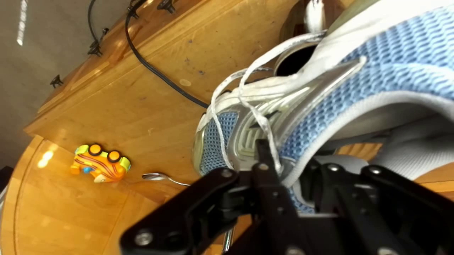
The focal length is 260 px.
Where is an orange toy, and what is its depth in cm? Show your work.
Position in the image: (100, 163)
Endpoints: (94, 182), (106, 151)
Apparent size = sqrt((106 - 94)^2 + (182 - 151)^2) = 33 px
Actual size ≈ 7.6 cm
Distance = focal length * actual size / apparent size = 260 * 7.6 / 33 = 59.9 cm
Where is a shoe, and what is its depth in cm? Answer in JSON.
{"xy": [397, 53], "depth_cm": 12.9}
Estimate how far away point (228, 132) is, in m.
0.197
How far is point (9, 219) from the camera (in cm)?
55.1
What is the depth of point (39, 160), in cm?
61.6
